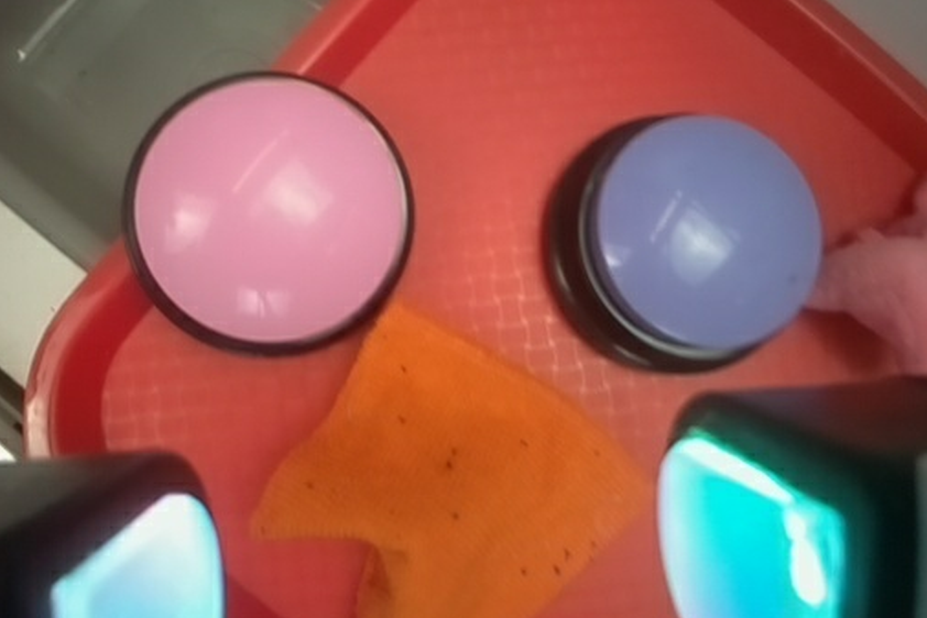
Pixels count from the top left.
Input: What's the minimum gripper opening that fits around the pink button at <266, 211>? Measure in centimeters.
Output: Approx. 7.8 cm
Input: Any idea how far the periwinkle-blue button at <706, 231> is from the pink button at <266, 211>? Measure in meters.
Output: Approx. 0.125 m
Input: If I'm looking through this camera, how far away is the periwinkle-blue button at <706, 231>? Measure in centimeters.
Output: Approx. 17.5 cm
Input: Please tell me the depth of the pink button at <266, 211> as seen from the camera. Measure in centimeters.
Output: Approx. 16.2 cm
